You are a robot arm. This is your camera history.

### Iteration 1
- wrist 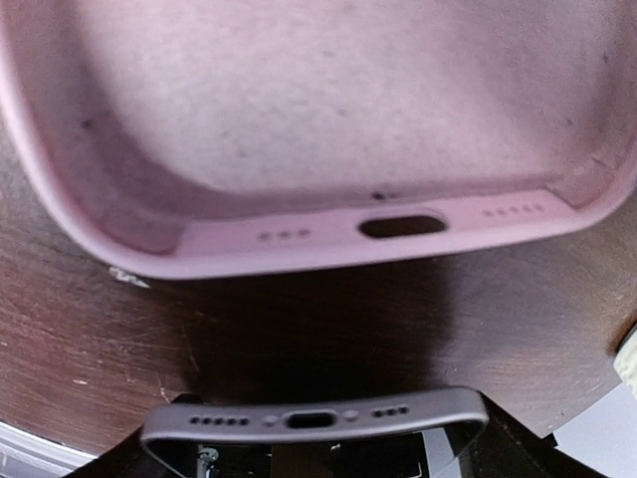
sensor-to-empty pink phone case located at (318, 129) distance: 0.045 meters
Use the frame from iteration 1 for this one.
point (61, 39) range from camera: 0.031 meters

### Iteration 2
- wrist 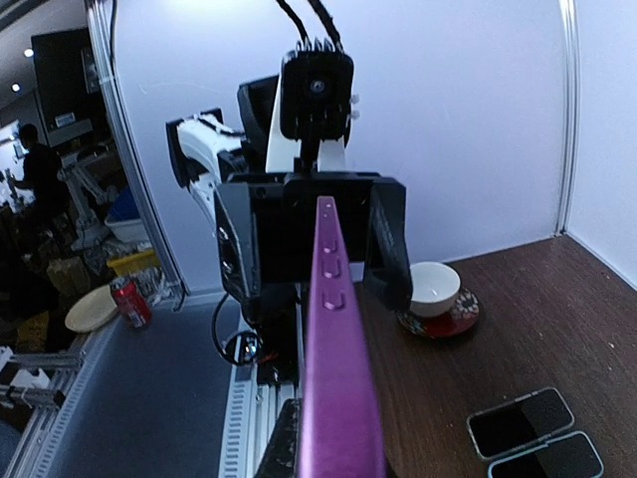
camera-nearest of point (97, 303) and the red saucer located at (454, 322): the red saucer located at (454, 322)
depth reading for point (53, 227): 3.024 meters
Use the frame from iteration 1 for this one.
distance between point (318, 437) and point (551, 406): 0.215 meters
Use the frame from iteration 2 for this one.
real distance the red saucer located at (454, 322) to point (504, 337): 0.094 meters

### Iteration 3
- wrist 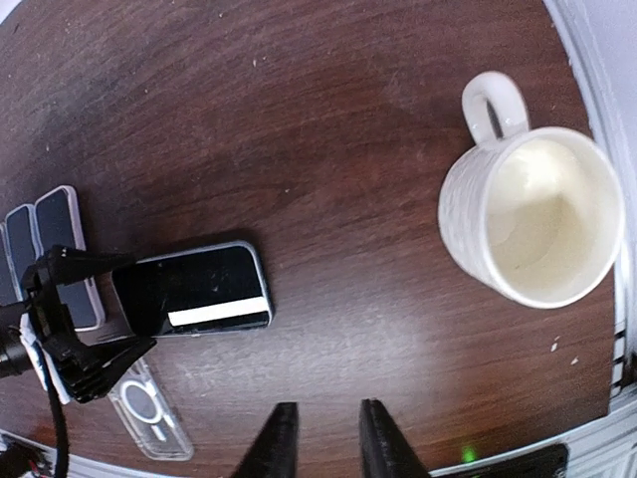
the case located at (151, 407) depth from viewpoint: 0.297 meters
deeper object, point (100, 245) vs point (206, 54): point (100, 245)
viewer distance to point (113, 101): 0.263 meters

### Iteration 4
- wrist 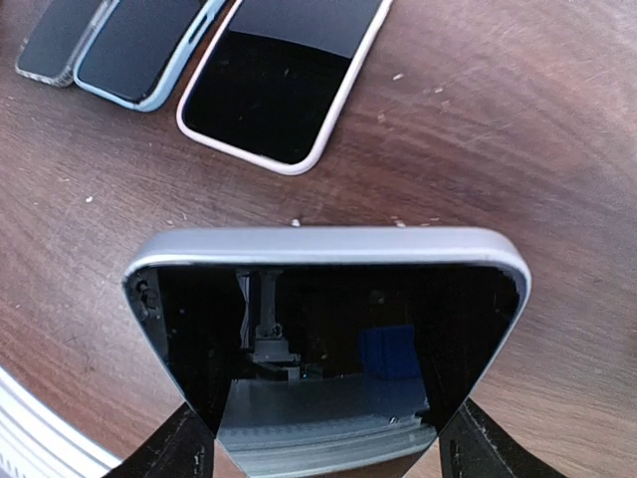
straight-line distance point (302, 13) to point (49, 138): 0.175 meters
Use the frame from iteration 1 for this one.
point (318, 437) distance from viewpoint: 0.061 meters

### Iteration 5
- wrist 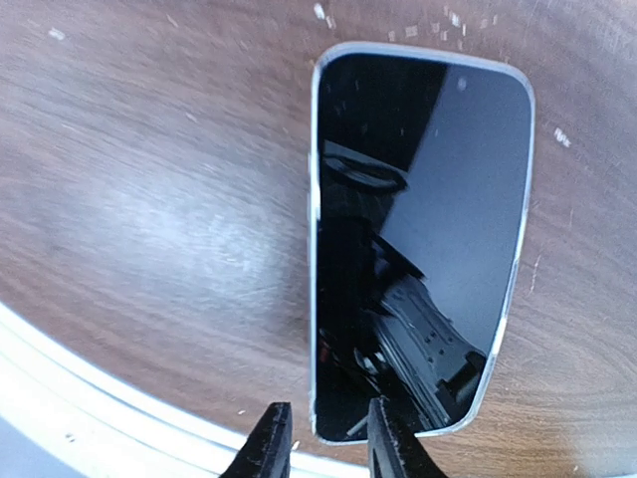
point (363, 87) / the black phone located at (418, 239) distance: 0.054 meters
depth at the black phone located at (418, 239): 0.112 meters
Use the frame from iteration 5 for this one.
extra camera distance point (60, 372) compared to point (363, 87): 0.042 meters
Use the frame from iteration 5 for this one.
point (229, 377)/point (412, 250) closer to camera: point (412, 250)
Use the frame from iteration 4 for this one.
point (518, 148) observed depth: 0.154 meters
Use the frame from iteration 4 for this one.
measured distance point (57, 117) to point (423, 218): 0.231 meters
